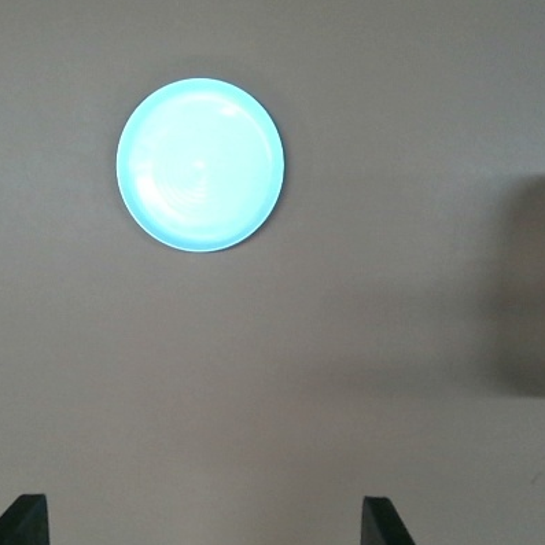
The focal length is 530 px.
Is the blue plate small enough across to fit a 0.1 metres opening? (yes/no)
no
